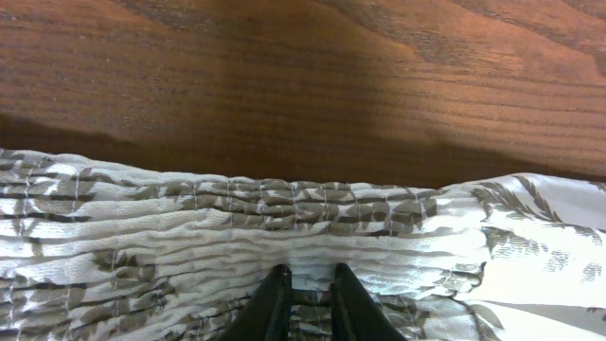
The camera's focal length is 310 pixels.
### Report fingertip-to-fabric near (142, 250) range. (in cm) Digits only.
4.7

